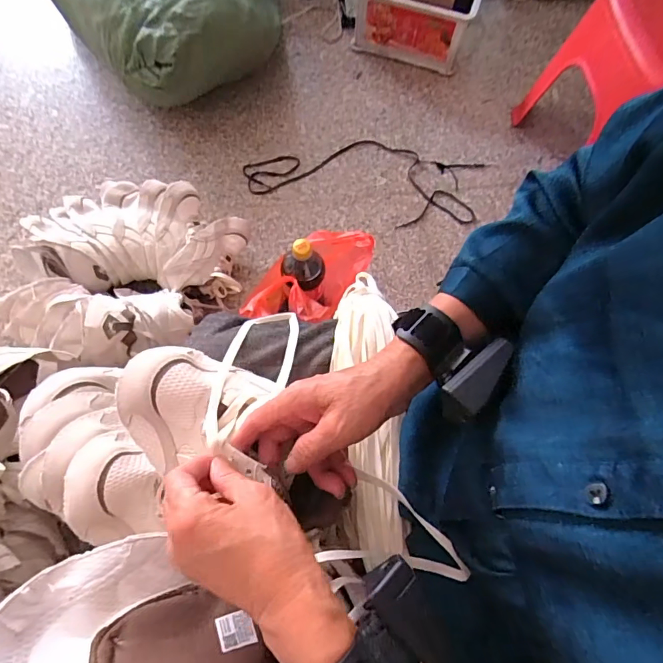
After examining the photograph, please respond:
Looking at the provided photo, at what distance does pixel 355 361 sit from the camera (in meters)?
0.433

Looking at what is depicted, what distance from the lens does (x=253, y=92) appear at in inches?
43.72

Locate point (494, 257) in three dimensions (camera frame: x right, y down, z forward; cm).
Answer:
(12.3, -5.6, 34.1)

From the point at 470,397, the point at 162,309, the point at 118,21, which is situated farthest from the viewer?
the point at 118,21

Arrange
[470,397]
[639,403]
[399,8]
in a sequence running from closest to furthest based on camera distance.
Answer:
[639,403] < [470,397] < [399,8]

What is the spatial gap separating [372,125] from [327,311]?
0.607 m

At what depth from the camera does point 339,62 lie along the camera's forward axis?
1165mm

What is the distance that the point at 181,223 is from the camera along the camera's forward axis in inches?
33.18

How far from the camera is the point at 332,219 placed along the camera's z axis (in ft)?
3.312

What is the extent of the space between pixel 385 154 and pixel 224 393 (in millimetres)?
875

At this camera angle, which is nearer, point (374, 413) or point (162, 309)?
point (374, 413)

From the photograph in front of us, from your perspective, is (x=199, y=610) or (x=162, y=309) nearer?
(x=199, y=610)

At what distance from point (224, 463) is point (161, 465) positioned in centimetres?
7.4

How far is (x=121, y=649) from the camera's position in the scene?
27.9cm

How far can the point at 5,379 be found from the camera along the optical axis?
23.21 inches

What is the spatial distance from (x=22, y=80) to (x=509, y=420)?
139.2 centimetres

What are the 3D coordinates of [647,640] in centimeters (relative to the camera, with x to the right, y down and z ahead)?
(14.2, 13.9, 19.9)

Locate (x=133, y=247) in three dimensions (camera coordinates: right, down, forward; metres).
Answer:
(-0.368, -0.156, 0.820)

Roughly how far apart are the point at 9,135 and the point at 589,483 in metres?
1.334

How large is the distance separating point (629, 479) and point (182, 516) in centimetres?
24.2

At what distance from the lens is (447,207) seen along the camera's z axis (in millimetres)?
1041

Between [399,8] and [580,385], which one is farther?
[399,8]

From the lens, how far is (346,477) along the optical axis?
0.357m
